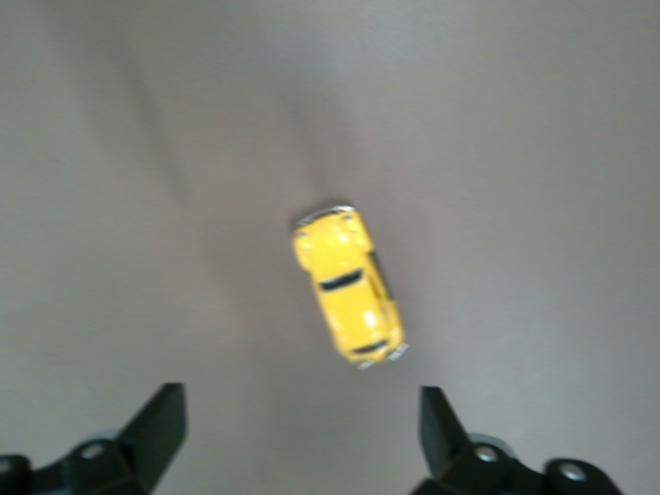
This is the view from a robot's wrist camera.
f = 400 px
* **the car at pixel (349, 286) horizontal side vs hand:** right
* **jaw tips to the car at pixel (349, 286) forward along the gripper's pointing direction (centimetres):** 8.4
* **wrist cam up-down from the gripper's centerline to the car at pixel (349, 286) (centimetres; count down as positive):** -2.8
